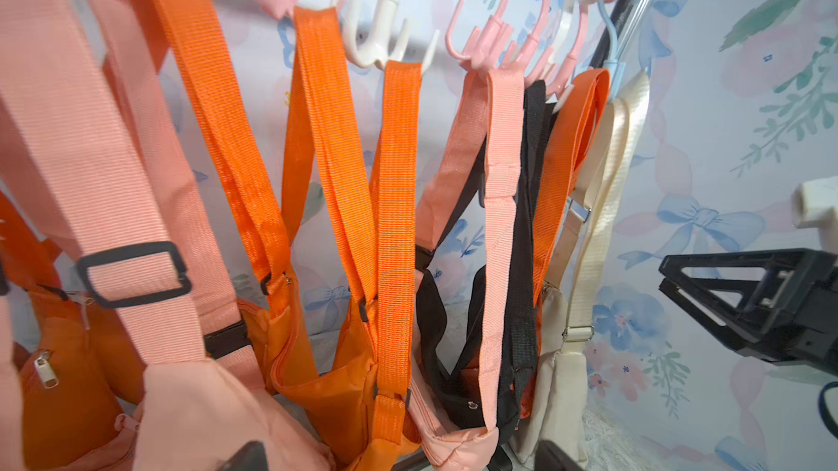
the salmon-pink woven strap at x=504, y=79 side-to-side offset from the fingertips (cm; count right as positive): +8.4
the salmon-pink woven strap at x=504, y=79 forward separation from the fingertips along the approach axis (cm): 22.8
the orange strap at x=187, y=15 left/right of gripper: left
estimated depth of the orange strap at x=187, y=15 (cm): 16.1
